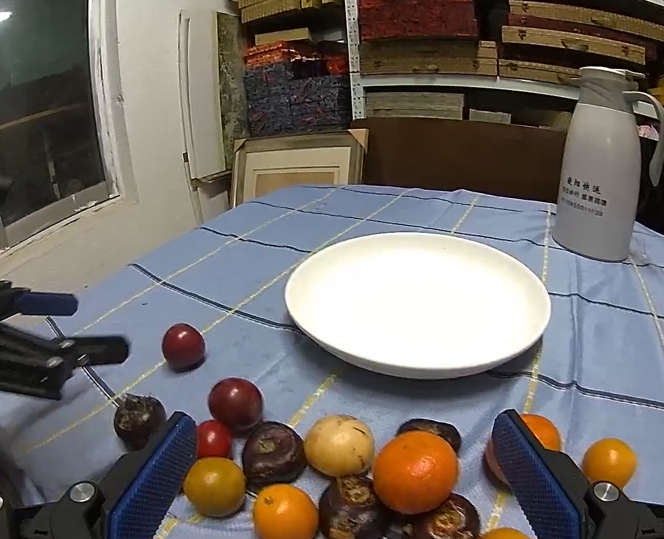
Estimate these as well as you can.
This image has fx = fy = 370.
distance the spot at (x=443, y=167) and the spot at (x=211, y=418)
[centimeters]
~126.2 cm.
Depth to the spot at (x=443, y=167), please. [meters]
~1.299 m.
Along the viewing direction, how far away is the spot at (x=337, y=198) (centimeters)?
~79.3 cm.
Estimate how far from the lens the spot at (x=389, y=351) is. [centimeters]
~30.3 cm.
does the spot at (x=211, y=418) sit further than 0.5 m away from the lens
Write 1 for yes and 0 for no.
0
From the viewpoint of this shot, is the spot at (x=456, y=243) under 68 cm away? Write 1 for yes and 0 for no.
1
